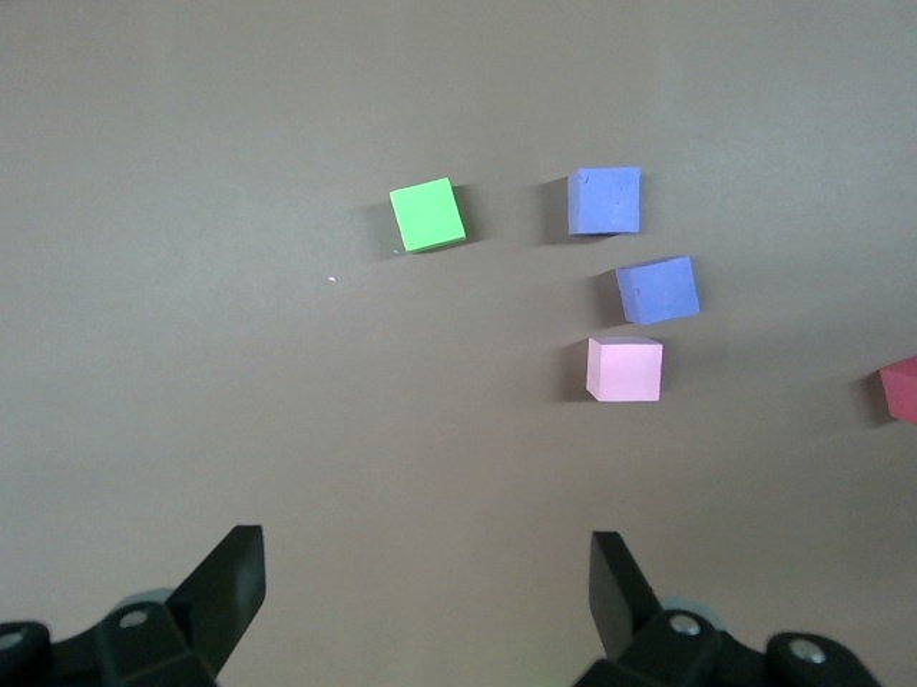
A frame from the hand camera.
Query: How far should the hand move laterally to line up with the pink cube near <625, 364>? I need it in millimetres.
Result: right 174
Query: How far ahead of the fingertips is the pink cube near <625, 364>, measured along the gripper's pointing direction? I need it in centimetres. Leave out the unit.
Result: 40.0
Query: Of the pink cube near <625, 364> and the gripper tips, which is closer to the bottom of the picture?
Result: the gripper tips
